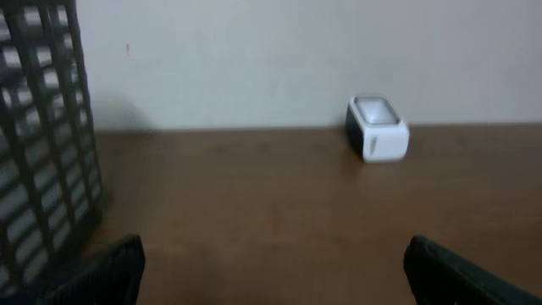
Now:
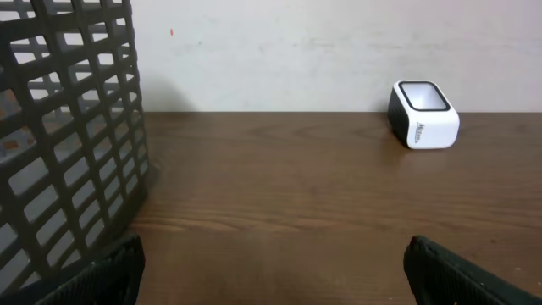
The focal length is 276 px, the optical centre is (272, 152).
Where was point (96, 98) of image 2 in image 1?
[37, 122]
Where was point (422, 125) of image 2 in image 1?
[375, 139]
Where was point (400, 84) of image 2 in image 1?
[355, 99]
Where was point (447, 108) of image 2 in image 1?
[397, 122]
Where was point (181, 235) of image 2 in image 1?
hidden
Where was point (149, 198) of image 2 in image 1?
[103, 223]
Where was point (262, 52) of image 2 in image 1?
[222, 70]
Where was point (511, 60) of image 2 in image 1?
[451, 78]
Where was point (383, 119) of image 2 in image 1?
[341, 133]
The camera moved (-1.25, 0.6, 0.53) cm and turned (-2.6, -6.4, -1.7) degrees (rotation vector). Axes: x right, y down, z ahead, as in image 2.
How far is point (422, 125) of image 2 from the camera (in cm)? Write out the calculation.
Same point in image 1: (375, 139)
Lens distortion: small
With the camera's turn undone = (375, 139) rotated by (2.6, 6.4, 1.7) degrees = (413, 129)
Parallax in x = 413 − 422 = -9 px, too small to triangulate
Depth by eye ≈ 44.4 cm
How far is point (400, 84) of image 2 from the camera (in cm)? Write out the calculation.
Same point in image 1: (355, 99)
Lens distortion: small
With the camera's turn undone = (355, 99) rotated by (2.6, 6.4, 1.7) degrees = (393, 86)
Parallax in x = 393 − 400 = -7 px, too small to triangulate
Depth by eye ≈ 49.7 cm
